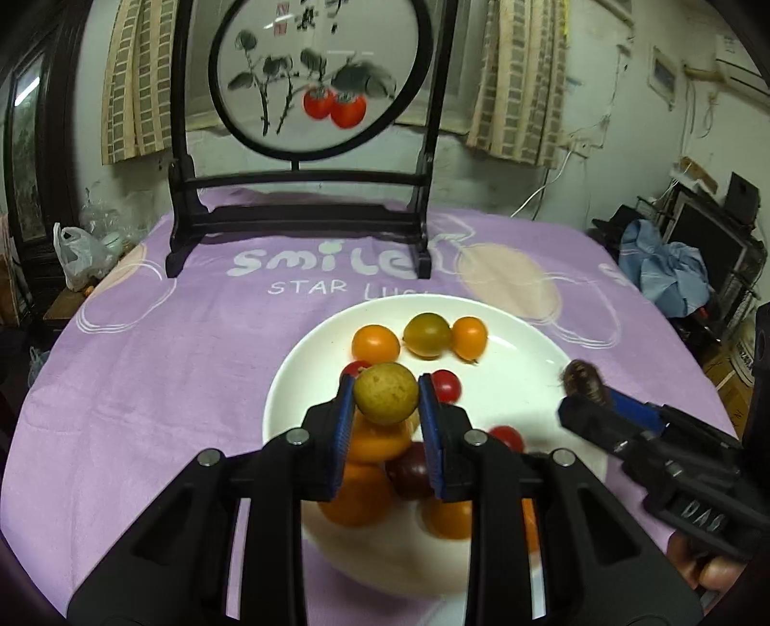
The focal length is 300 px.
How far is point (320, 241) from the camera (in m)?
0.404
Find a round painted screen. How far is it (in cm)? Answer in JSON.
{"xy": [316, 73], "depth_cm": 25.7}
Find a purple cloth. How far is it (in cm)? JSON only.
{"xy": [143, 365], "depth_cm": 20.3}
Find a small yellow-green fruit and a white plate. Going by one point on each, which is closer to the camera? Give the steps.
Small yellow-green fruit: at (385, 394), depth ≈ 11.2 cm
White plate: at (520, 365), depth ≈ 25.5 cm
Comparison: 11.2 < 25.5
Answer: small yellow-green fruit
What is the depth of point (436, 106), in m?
0.301
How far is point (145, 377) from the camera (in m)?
0.195
